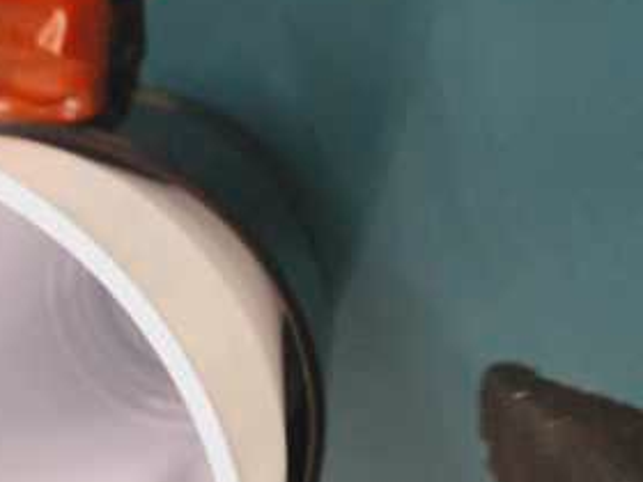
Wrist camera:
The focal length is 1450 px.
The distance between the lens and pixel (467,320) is 23.5cm.
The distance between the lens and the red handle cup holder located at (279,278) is 17.5cm.
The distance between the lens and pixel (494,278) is 23.3cm.
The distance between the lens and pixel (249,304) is 15.7cm.
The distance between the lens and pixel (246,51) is 22.7cm.
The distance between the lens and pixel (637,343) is 23.4cm.
